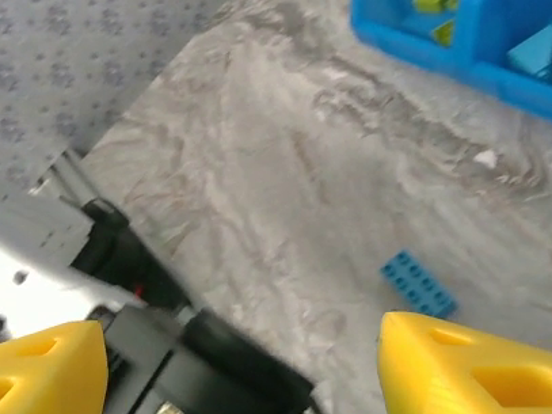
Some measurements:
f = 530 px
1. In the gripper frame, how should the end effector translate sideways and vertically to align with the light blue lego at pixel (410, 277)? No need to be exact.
Right 15 cm, down 24 cm
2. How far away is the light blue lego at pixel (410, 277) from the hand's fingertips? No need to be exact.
Approximately 41 cm
